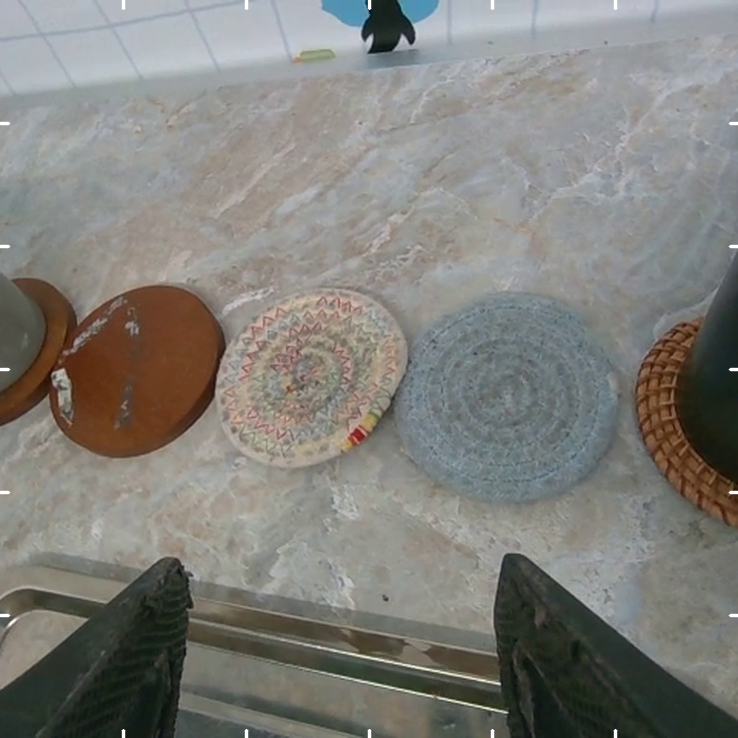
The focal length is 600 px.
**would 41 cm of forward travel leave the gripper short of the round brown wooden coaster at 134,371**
No.

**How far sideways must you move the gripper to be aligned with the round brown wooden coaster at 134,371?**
Approximately 11.7 cm to the left.

